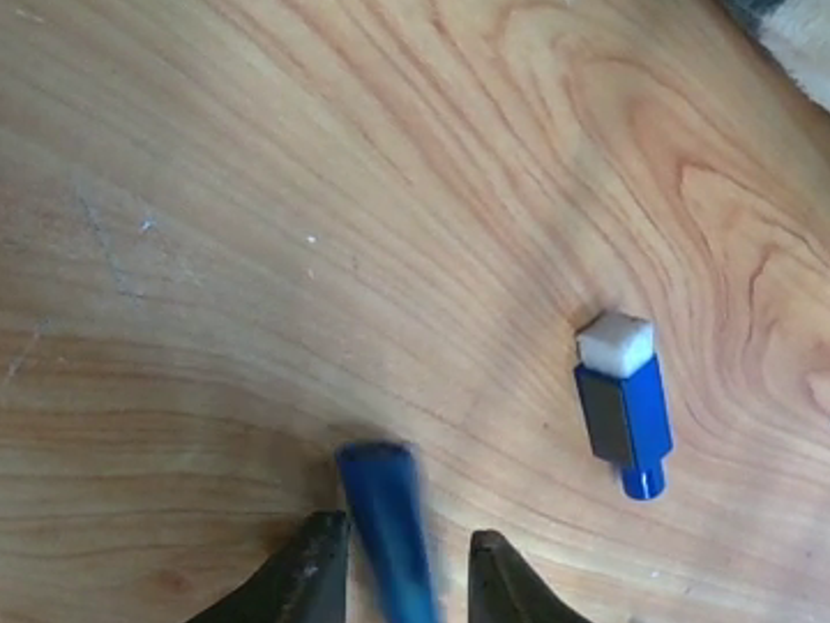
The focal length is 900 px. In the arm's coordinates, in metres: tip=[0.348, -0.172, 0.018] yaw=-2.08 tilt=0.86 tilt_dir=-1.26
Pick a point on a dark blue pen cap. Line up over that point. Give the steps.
Dark blue pen cap: pixel (379, 471)
Spot straight below the gripper: (397, 542)
Gap right in the picture ≈ -0.004 m
Gap up in the picture ≈ 0.013 m
Picture right, in the arm's axes = (cos(yaw), sin(yaw)) = (cos(-2.08), sin(-2.08)) = (-0.487, -0.873)
Picture up, in the arm's axes = (-sin(yaw), cos(yaw)) = (0.873, -0.487)
Move = gap right × picture right + gap up × picture up = -0.004 × (-0.487, -0.873) + 0.013 × (0.873, -0.487) = (0.013, -0.003) m
New position = tip + move = (0.348, -0.172) + (0.013, -0.003) = (0.361, -0.175) m
Distance to move = √(0.013² + (-0.003)²) = 0.013 m
Lined up already (within 0.02 m)? 0.013 < 0.02, so yes
